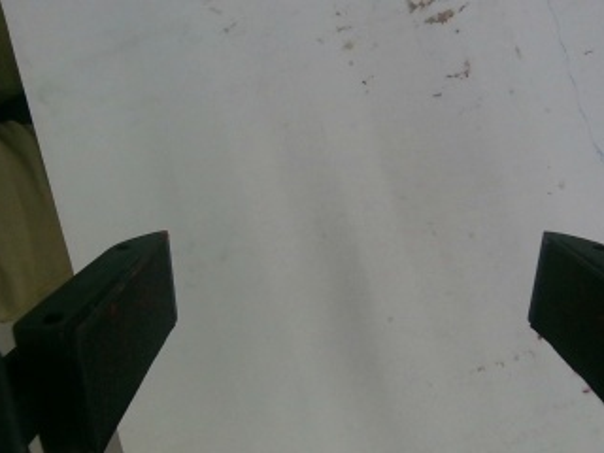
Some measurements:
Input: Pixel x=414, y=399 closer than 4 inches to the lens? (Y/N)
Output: N
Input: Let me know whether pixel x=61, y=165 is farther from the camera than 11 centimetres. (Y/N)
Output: Y
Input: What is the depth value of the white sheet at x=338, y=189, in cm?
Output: 22.8 centimetres
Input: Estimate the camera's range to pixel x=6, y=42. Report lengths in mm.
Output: 385 millimetres
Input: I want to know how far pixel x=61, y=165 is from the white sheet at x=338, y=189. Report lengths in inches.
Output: 6.2 inches
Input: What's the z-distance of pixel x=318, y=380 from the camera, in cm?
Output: 22.8 centimetres
